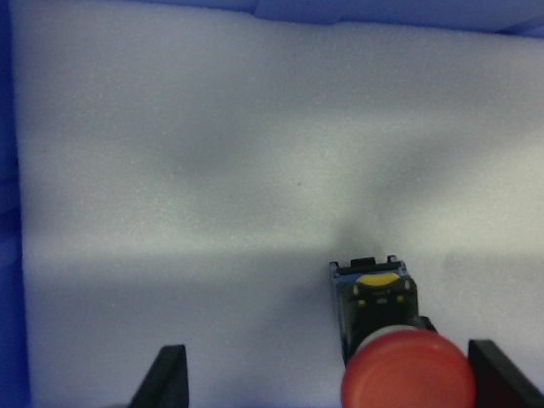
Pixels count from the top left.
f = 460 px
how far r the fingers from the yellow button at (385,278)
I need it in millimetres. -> 40 millimetres
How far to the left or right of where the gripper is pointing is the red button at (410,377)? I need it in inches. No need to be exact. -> Right 1 inch
